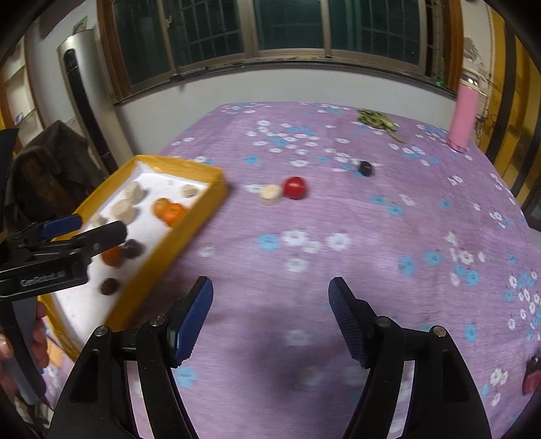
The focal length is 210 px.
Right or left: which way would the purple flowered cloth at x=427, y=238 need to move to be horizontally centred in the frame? Left.
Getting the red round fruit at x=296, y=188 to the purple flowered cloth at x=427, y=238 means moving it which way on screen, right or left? Right.
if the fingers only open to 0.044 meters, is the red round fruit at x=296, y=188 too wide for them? Nope.
